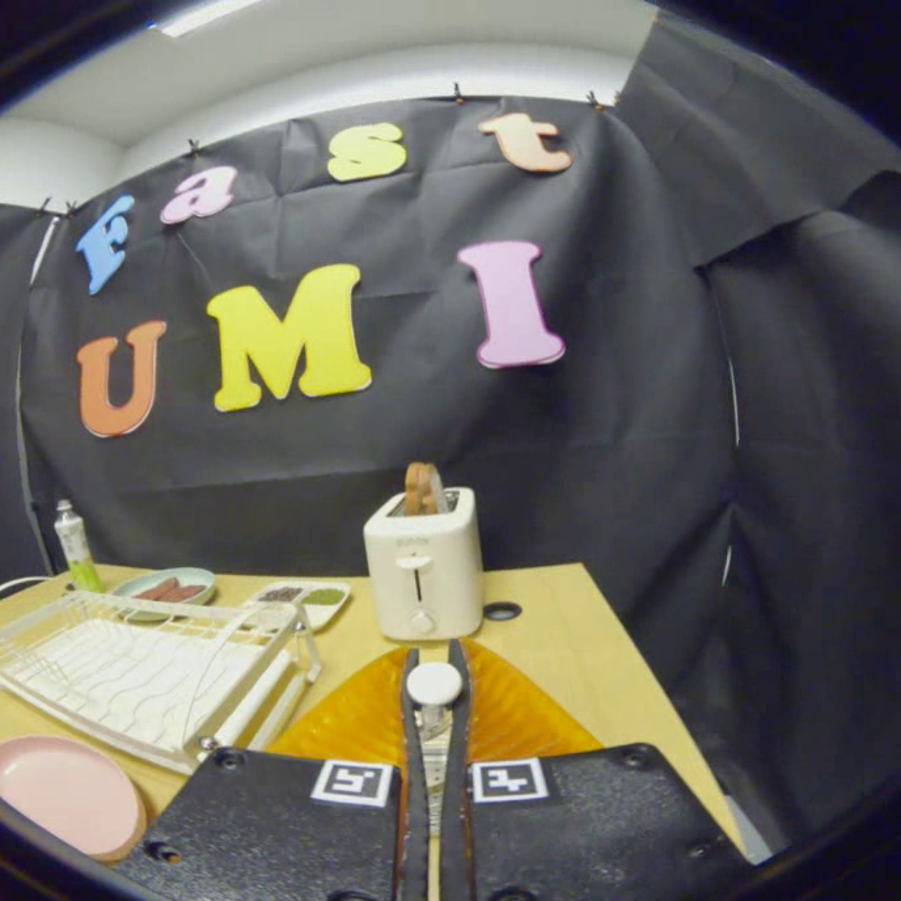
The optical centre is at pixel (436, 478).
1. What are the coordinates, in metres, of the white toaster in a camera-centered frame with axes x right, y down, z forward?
[-0.016, 0.076, 0.443]
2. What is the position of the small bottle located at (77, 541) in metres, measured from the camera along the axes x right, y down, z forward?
[-0.673, 0.127, 0.565]
